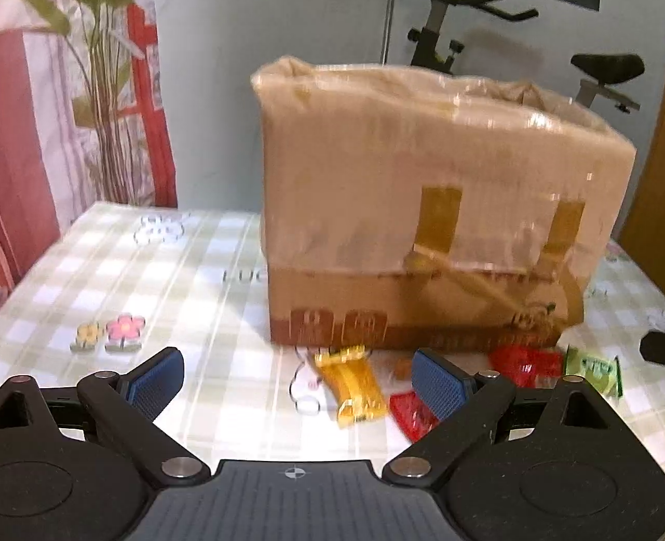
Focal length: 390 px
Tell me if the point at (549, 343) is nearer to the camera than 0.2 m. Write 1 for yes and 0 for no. 0
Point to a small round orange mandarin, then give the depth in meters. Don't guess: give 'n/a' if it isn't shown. n/a
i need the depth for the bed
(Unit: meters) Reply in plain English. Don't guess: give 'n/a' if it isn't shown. n/a
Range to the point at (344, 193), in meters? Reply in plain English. The estimated depth of the point at (344, 193) from the camera is 0.243 m.
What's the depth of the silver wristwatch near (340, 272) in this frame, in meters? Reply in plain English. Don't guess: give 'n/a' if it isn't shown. n/a
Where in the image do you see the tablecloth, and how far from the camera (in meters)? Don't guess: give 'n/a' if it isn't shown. (148, 284), 0.389 m
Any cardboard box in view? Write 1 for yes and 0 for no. 1
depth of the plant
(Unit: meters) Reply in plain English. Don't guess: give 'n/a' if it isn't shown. Along the camera's viewing axis, the plant is 0.502 m out.
